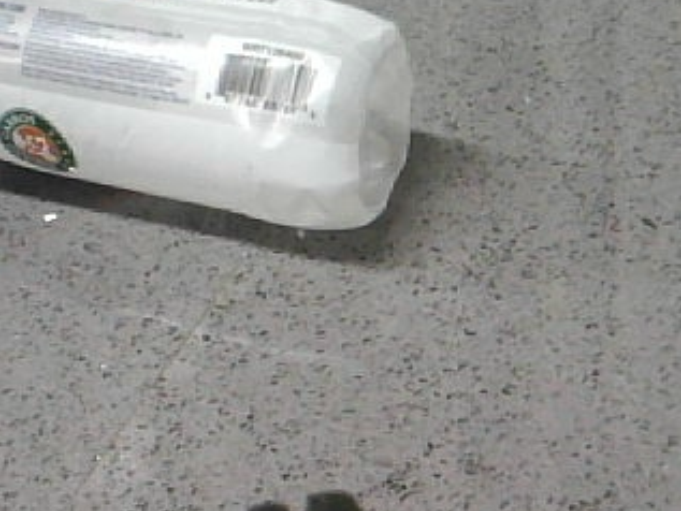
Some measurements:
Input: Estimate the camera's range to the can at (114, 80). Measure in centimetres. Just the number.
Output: 33.4
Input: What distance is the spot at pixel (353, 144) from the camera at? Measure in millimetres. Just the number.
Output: 316
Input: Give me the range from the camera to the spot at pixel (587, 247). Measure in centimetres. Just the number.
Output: 35.3
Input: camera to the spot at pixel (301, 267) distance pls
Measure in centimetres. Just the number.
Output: 35.5
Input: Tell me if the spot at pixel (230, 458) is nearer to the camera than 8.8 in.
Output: nope
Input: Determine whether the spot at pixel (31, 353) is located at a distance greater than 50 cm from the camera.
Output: nope
